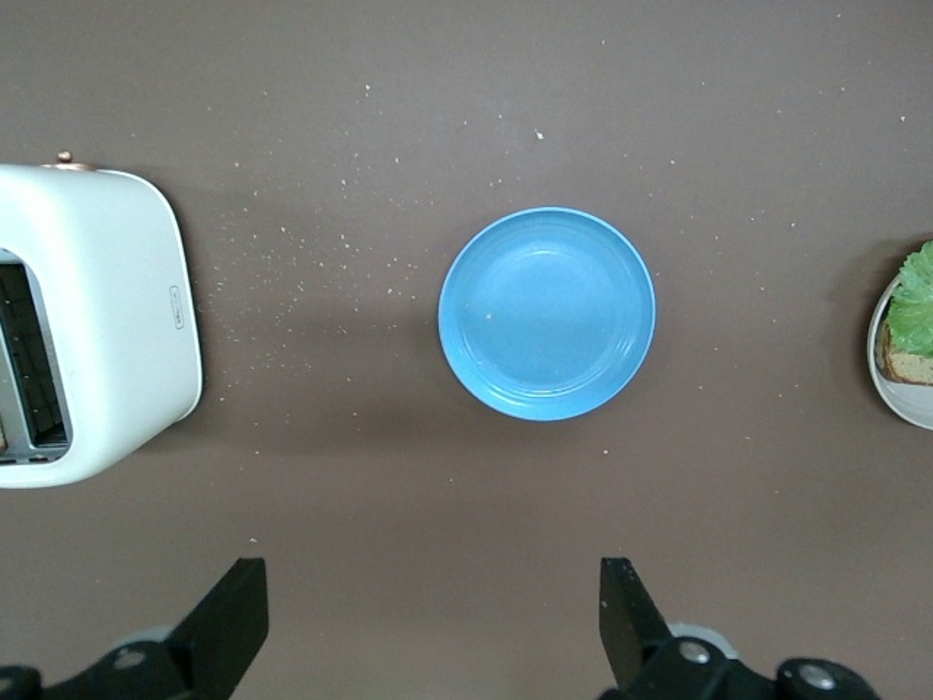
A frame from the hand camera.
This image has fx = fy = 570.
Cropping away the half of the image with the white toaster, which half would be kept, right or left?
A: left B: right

B

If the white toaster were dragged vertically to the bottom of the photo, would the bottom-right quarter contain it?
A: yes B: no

B

